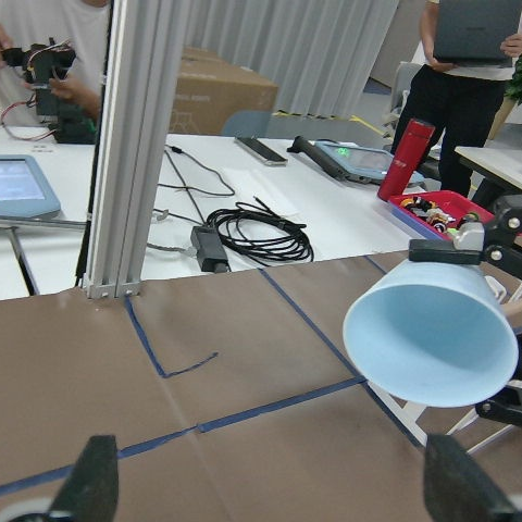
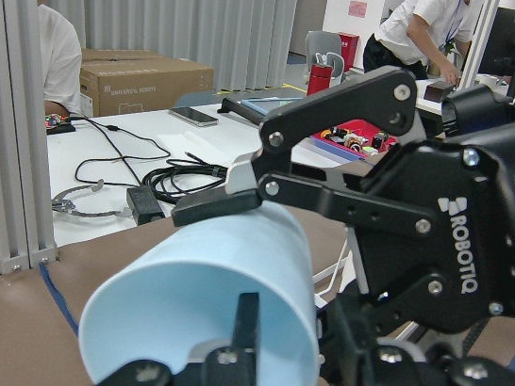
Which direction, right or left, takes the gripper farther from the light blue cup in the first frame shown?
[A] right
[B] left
B
